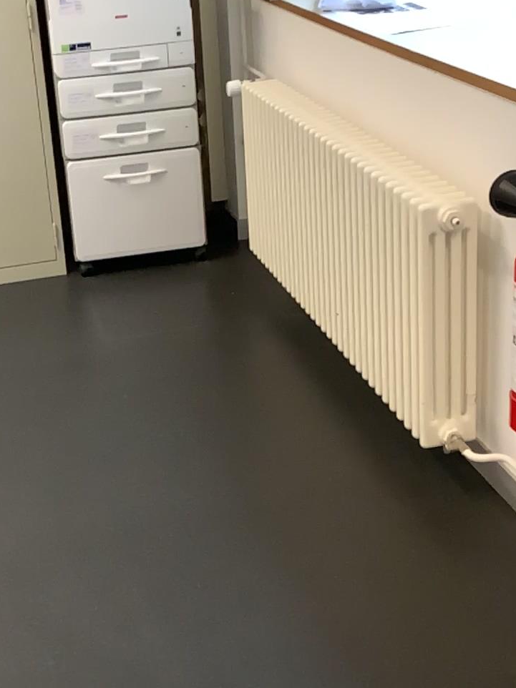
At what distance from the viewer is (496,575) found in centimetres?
245

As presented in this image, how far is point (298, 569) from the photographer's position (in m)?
2.51

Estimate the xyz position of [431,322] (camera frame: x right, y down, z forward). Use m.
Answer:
(0.39, -0.05, 2.63)

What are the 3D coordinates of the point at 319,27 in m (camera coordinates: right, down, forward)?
(0.18, -0.92, 3.27)

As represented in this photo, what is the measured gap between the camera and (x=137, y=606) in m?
2.41

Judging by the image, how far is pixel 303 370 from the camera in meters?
3.35

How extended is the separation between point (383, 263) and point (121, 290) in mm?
1428

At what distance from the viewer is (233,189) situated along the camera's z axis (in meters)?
4.26

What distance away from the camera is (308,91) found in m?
3.50

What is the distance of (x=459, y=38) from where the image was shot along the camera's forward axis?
2.90m

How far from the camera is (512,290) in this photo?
229 centimetres

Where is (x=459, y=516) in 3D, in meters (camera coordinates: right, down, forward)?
(0.45, 0.38, 2.66)

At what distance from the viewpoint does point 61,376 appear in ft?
11.2
